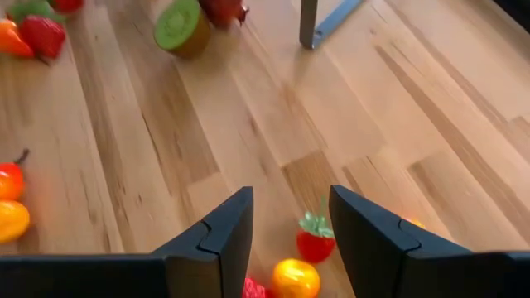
**Question:** How much lateral travel brings the tool tip in line with the small strawberry @ (43, 34)?
**Answer:** 22.1 cm left.

**Question:** How far left or right of the fingertips is the orange fruit @ (13, 211)?
**Answer:** 19.4 cm left.

**Question:** Would the hand remain short of the perforated metal stand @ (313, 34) following a 40 cm forward move along its axis?
**Answer:** No.

**Question:** Is the perforated metal stand left or right of the robot hand?
**Answer:** Right.

**Question:** Teleop check — nudging the hand 9 cm forward, would it still be short of the small strawberry @ (43, 34)?
**Answer:** Yes.

**Question:** How far above or below the gripper's pointing line does the perforated metal stand sit in the in-hand camera?
**Answer:** 6.7 cm up.

**Question:** how far do the fingers have to go forward to get to the orange fruit @ (13, 211)
**Answer:** About 6.6 cm.

